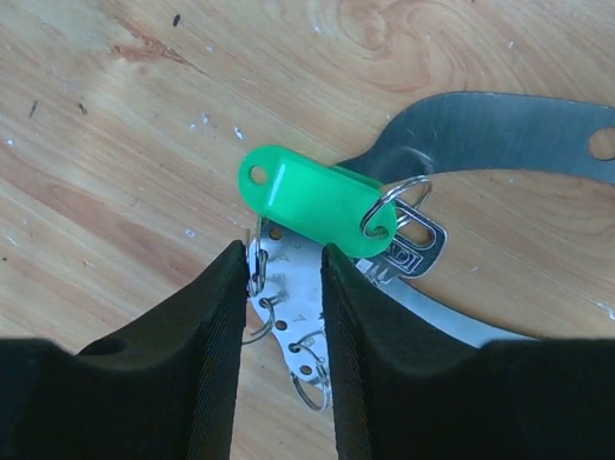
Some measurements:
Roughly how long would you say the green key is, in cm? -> 4.8
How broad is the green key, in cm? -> 2.2
